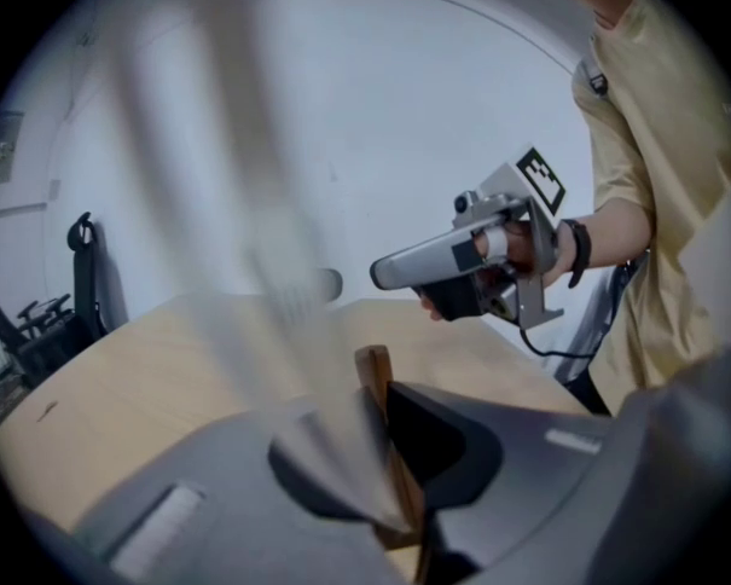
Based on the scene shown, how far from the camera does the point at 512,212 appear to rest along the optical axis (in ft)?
0.361

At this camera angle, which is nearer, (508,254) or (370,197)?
(508,254)

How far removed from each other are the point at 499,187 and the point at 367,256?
42.0 centimetres

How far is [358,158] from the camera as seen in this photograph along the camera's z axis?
1.444 feet

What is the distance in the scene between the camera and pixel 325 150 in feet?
1.401

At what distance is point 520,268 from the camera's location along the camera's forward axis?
12.0 cm

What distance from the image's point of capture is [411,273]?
0.117m

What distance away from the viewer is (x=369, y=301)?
0.541 metres

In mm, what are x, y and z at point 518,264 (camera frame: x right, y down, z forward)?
(123, -23, 119)

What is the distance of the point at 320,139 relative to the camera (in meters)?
0.416

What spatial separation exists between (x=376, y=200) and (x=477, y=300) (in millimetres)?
427

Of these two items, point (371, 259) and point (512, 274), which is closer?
point (512, 274)

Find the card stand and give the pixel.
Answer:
(373, 393)

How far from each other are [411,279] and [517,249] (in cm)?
8.6

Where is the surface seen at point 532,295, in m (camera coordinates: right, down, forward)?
(0.134, 0.002, 0.115)

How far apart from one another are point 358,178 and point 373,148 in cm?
10.1

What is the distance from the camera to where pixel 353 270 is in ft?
1.744
